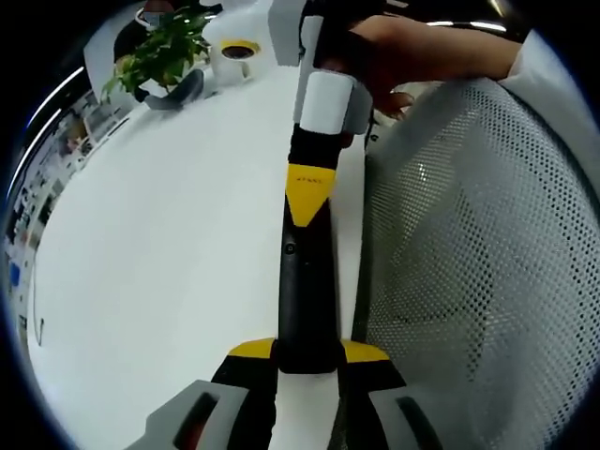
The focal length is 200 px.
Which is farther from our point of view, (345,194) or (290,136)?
(290,136)

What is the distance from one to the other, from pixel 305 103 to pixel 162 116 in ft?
1.784

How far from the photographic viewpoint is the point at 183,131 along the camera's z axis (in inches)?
10.79

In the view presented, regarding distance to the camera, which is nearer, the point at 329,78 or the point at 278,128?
the point at 329,78

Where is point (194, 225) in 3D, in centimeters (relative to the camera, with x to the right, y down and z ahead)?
(-11.3, -1.4, 17.2)

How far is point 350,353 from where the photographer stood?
0.282 feet

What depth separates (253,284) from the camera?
0.474 ft

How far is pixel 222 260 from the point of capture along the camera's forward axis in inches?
6.07

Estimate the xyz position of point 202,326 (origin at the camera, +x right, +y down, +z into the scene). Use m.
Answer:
(-0.083, 0.068, 0.127)

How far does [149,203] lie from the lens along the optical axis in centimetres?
19.0

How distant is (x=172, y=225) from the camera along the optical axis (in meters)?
0.173

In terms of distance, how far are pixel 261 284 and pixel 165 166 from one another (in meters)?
0.243

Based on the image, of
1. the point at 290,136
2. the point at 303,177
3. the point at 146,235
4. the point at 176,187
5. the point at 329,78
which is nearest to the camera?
the point at 329,78

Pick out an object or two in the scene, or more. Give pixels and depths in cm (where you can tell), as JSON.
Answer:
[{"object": "white cup", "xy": [233, 58]}, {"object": "potted plant", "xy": [160, 51]}, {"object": "remote control", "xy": [306, 291], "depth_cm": 11.8}]

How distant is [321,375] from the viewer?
0.112 metres

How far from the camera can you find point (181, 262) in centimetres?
15.3

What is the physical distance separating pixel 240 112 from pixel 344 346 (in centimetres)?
37.5

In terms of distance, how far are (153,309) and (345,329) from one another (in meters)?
0.167
